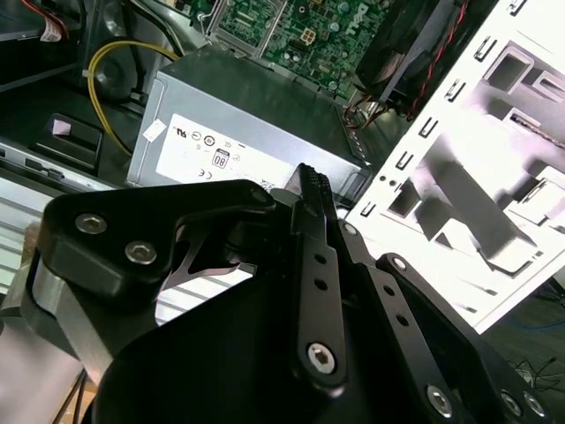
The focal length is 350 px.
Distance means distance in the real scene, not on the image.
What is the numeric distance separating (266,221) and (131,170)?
0.484ft

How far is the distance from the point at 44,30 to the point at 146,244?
272mm

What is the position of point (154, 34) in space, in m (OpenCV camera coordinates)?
(-0.118, -0.162, 0.319)

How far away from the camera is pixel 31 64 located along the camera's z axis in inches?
10.46

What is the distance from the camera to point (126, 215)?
3.24 inches

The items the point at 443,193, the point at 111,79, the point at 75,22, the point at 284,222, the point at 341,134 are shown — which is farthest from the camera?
the point at 443,193

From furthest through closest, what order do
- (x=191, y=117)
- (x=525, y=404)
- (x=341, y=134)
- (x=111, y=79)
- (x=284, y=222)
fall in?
(x=111, y=79)
(x=341, y=134)
(x=191, y=117)
(x=284, y=222)
(x=525, y=404)

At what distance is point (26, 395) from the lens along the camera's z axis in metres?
0.376

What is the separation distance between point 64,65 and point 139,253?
1.041ft

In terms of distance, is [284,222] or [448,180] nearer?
[284,222]

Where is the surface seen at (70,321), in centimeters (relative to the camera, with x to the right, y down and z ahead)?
(-4.5, 2.4, 7.3)

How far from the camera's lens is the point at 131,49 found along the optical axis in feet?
1.068

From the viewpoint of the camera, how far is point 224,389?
0.194 feet

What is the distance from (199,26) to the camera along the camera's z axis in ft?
1.028

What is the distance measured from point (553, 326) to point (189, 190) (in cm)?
220.3

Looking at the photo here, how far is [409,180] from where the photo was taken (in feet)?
1.279

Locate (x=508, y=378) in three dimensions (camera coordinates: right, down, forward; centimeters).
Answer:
(5.4, 4.0, 8.1)

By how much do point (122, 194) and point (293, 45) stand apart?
0.869ft

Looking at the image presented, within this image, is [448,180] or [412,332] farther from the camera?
[448,180]

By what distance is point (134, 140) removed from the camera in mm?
313

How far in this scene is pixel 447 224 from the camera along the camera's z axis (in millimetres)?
373

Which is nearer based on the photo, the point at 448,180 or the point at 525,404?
the point at 525,404

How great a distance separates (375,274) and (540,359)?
7.778 ft
